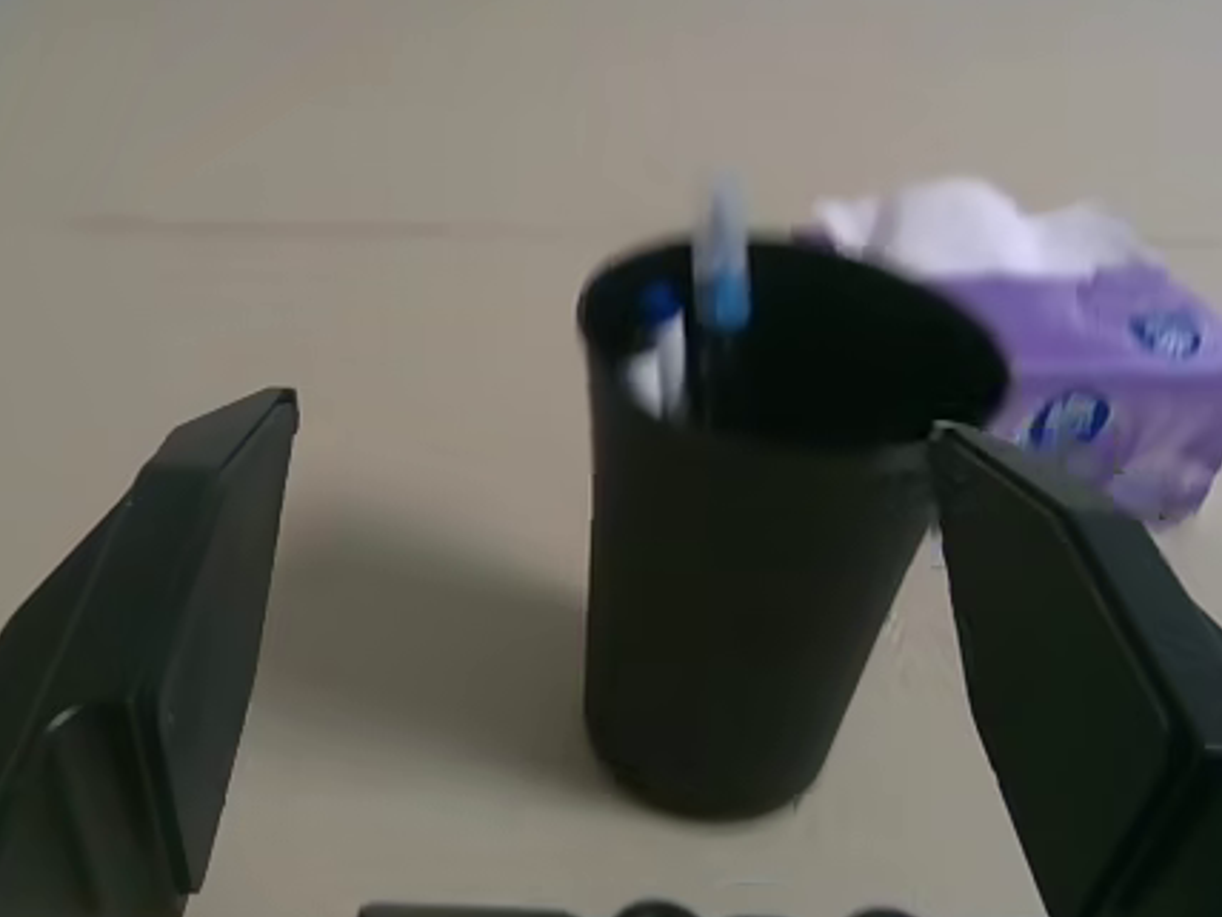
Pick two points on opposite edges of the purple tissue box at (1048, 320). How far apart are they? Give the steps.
Actual span ≈ 13.0 cm
Edges: (905, 188), (1215, 475)
Apparent span = sqrt((1215 - 905)^2 + (475 - 188)^2) = 422 px
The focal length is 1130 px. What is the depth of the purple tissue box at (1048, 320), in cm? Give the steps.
Distance = focal length * actual span / apparent span = 1130 * 13.0 / 422 = 34.8 cm
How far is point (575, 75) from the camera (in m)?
0.686
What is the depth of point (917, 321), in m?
0.229
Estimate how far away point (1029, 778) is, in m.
0.099
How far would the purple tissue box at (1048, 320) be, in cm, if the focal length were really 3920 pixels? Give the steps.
Distance = focal length * actual span / apparent span = 3920 * 13.0 / 422 = 120.8 cm
